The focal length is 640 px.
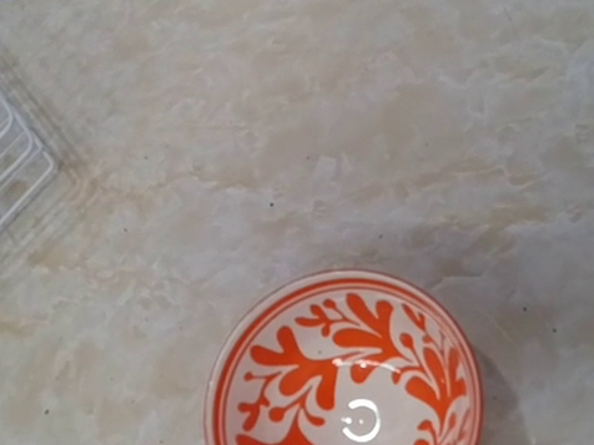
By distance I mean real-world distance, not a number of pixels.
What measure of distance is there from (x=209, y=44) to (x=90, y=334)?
222 millimetres

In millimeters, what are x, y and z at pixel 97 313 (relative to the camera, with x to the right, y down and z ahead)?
(-122, 56, 379)

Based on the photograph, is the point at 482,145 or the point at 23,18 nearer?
the point at 482,145

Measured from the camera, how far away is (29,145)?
0.471m

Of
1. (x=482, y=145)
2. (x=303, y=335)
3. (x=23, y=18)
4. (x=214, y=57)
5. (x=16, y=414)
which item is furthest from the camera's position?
(x=23, y=18)

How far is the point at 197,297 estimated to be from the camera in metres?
0.359

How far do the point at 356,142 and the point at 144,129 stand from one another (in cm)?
15.7

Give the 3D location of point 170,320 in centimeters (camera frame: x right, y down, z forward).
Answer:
(-7.3, 5.6, 35.8)

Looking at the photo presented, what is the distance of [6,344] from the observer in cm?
39.3

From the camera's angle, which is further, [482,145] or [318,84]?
[318,84]

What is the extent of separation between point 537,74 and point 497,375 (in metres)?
0.175

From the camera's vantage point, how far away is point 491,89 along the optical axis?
355 mm

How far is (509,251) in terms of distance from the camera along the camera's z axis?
1.013ft

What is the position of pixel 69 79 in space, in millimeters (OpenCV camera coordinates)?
(-184, -117, 495)

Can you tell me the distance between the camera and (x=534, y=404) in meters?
0.272

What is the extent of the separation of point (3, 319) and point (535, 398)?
335 millimetres

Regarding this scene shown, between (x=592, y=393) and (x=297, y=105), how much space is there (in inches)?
9.44

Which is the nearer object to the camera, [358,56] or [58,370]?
[58,370]

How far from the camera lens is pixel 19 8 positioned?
0.580 metres

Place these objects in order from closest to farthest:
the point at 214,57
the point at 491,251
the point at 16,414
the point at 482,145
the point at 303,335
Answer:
the point at 303,335, the point at 491,251, the point at 482,145, the point at 16,414, the point at 214,57

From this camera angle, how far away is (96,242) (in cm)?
40.5

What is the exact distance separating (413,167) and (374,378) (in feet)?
0.402

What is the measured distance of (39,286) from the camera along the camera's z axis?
0.406m
